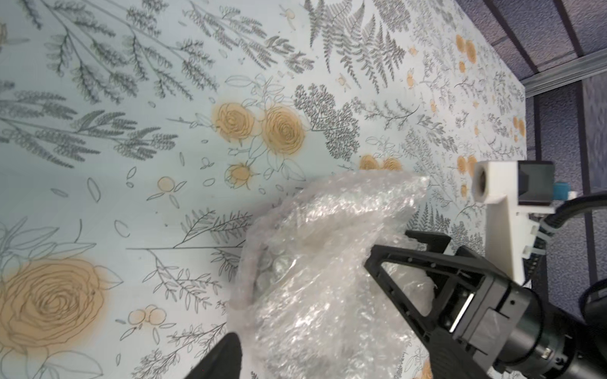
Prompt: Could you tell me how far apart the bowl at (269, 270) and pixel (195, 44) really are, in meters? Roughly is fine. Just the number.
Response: 0.16

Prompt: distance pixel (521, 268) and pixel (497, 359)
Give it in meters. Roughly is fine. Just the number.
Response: 0.06

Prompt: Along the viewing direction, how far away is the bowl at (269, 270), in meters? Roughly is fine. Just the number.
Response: 0.14

